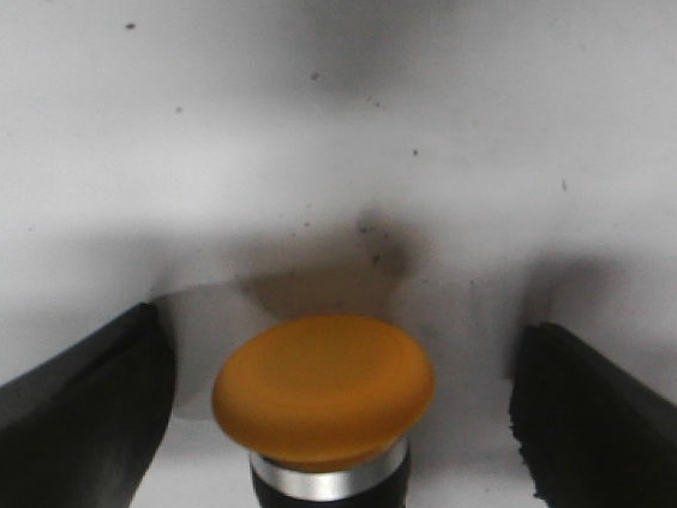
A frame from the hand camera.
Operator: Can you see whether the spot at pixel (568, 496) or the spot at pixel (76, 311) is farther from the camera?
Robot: the spot at pixel (76, 311)
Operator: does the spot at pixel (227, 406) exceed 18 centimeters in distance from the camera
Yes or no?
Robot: no
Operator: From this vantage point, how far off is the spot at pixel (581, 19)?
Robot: approx. 10.2 centimeters
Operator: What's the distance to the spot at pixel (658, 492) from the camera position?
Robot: approx. 7.3 centimeters
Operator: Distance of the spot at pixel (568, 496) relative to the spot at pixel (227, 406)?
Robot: approx. 5.6 centimeters
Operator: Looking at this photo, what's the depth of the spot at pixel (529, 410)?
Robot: approx. 10.9 centimeters
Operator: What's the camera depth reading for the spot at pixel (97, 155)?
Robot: approx. 10.9 centimeters
